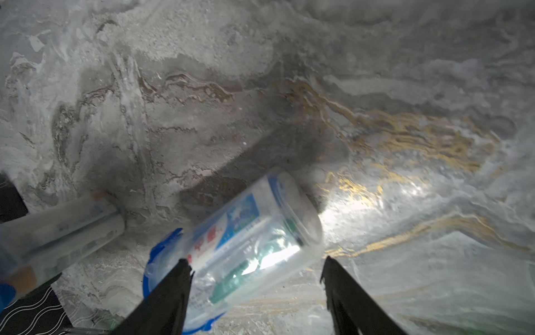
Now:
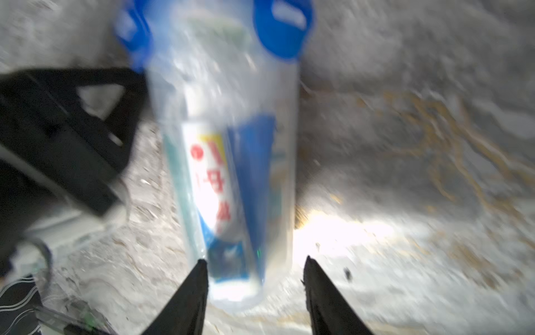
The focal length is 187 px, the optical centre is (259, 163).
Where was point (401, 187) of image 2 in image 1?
[299, 146]
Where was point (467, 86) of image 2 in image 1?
[317, 68]
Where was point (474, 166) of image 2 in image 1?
[336, 120]
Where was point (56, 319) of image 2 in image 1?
[86, 334]
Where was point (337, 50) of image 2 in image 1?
[236, 61]
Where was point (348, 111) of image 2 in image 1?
[254, 101]
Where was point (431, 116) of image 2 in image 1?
[303, 93]
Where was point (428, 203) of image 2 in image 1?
[318, 153]
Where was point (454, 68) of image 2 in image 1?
[306, 58]
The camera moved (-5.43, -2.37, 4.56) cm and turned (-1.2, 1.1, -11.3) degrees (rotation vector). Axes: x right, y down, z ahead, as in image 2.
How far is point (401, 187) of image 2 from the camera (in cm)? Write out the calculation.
Match in image 1: (299, 146)
Lens distortion: small
With the camera's turn undone = (299, 146) rotated by (1.2, -1.1, 11.3) degrees = (298, 150)
Shift in x = 298 − 401 = -103 px
Pixels from centre = 298 − 259 = 39 px
Depth = (focal length × move right − pixels from centre × move ahead) / shift = (187 × (-5.43) − 39 × 4.56) / (-103) = (-1015.41 − 177.84) / (-103) = -1193.25 / (-103) = 11.6 cm
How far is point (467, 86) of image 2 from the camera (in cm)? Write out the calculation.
Match in image 1: (317, 68)
Lens distortion: small, but non-square pixels can throw off triangulation
Depth ≈ 9.7 cm
